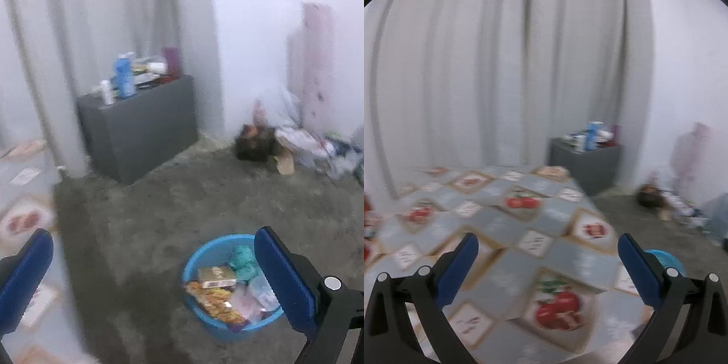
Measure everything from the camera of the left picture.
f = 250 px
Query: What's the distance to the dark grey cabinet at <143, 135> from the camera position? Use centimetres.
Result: 117.3
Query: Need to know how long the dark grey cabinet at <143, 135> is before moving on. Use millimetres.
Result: 620
